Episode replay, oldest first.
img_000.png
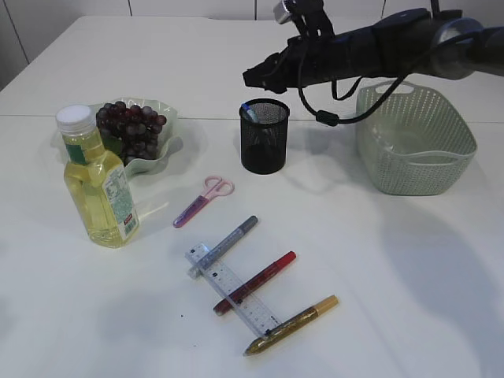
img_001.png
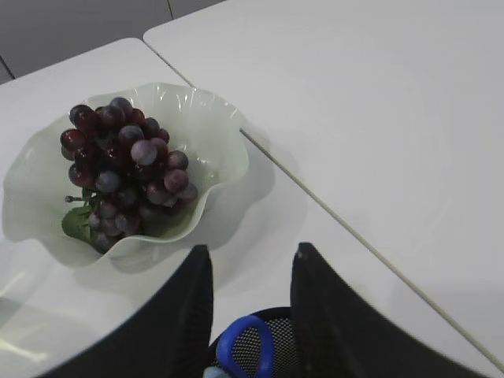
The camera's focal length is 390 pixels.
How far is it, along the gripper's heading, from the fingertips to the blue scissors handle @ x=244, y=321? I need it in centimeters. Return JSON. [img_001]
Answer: {"answer_cm": 3.0}
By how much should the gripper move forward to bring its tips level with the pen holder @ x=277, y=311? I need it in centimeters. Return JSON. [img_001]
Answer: {"answer_cm": 3.6}
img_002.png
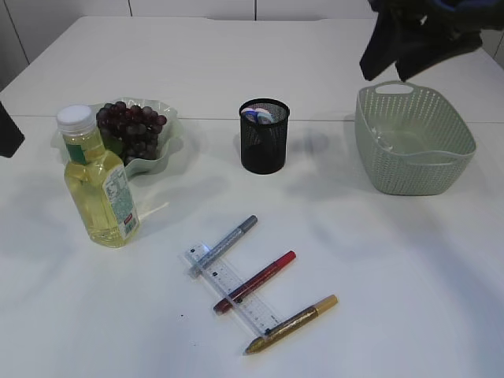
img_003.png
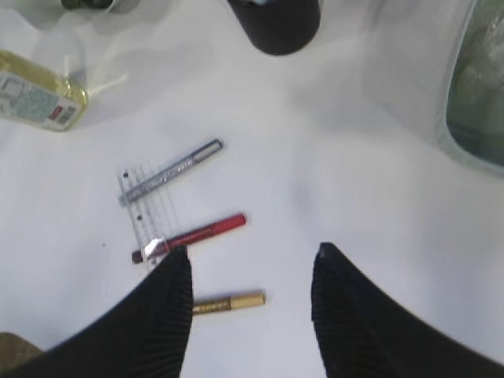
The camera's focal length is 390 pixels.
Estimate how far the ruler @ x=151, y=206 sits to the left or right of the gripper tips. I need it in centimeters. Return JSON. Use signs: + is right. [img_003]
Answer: {"right_cm": -10.2}
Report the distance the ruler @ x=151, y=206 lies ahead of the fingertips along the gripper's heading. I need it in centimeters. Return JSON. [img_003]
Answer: {"answer_cm": 26.9}
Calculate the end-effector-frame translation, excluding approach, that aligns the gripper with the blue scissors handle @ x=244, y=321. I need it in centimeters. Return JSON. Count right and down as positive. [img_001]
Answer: {"right_cm": -0.2, "down_cm": 5.7}
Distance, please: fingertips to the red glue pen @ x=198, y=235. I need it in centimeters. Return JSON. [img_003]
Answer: {"answer_cm": 27.9}
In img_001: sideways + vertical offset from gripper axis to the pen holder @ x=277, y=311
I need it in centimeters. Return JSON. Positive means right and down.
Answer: {"right_cm": 1.3, "down_cm": 5.8}
